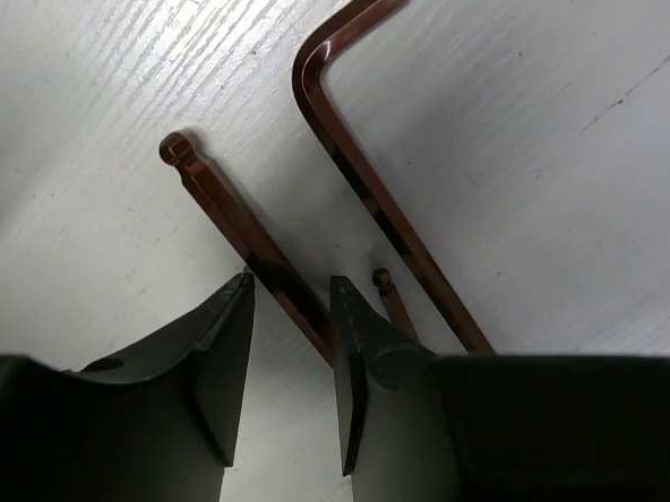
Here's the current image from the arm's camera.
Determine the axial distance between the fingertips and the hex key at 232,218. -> 0.9 centimetres.
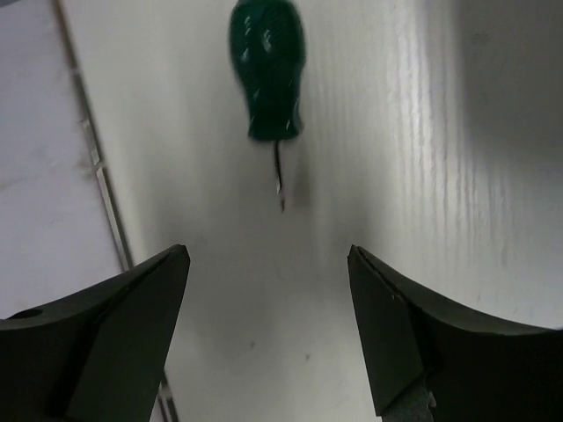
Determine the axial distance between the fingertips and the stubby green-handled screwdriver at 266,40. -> 6.3 centimetres.
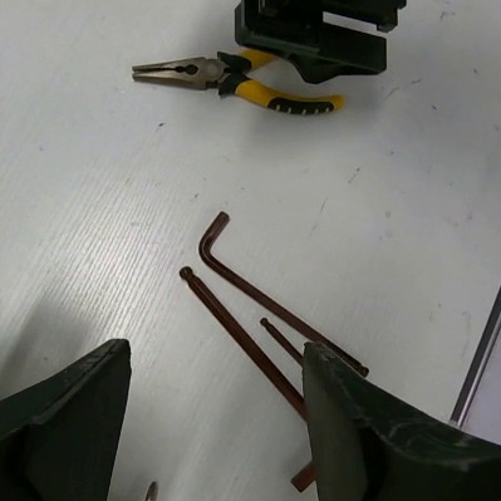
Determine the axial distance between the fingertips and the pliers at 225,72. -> 28.9 centimetres.
